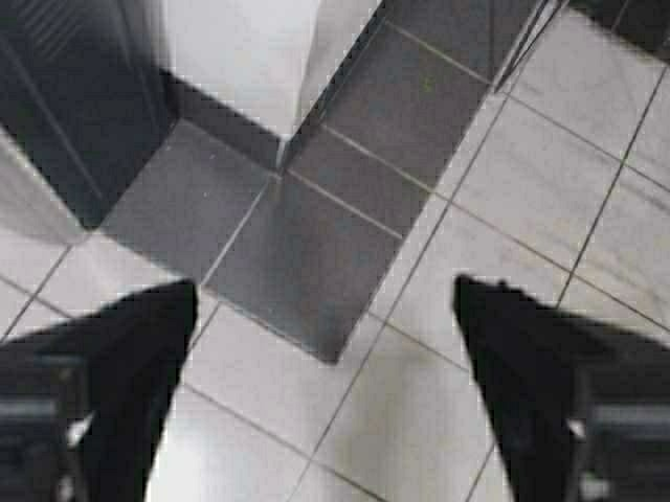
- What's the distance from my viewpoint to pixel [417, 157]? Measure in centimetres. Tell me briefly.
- About 137 centimetres.
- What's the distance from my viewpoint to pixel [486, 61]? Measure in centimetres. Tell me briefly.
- About 144 centimetres.
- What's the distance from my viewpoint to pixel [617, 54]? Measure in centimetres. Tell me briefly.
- About 148 centimetres.
